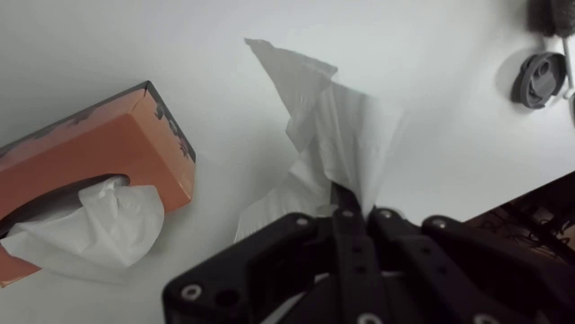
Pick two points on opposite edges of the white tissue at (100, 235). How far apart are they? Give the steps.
Physical span ≈ 14.5 cm
Opposite edges: (41, 267), (162, 204)
Span in pixels = sqrt((162 - 41)^2 + (267 - 204)^2) = 136 px
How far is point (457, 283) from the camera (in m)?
0.083
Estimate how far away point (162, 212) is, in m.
0.362
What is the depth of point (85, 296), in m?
0.558
